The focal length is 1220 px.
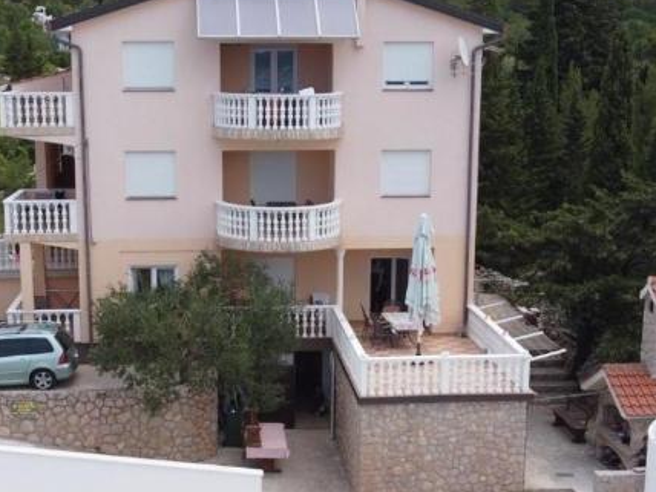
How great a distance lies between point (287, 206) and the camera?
1134 inches

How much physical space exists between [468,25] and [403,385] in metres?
9.18

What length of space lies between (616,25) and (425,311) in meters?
43.6

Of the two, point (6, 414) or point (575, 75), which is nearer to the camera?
point (6, 414)

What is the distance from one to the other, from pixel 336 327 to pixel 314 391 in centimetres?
307

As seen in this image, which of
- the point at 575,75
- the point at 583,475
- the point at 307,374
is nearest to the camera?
the point at 583,475

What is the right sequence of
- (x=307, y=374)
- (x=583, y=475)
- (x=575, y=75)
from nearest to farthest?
(x=583, y=475)
(x=307, y=374)
(x=575, y=75)

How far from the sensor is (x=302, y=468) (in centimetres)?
2584

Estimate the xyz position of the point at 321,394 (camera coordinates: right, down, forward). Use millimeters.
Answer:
(-169, 3625, 29642)

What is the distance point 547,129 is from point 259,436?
2015cm

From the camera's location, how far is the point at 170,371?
81.3 feet

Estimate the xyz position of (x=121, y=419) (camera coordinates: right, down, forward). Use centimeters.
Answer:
(-442, 371, 2584)

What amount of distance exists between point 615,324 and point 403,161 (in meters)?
6.92

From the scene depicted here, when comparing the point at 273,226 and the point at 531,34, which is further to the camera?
the point at 531,34

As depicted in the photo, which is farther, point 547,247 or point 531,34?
point 531,34

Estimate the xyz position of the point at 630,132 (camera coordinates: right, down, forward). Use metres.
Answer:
(10.82, -4.03, 44.74)

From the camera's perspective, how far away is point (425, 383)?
2338cm

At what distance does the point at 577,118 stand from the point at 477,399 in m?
21.6

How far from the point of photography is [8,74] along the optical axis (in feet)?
261

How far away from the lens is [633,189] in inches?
1271

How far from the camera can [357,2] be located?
90.9 ft

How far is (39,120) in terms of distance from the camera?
90.8 ft

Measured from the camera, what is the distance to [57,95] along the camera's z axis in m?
27.5
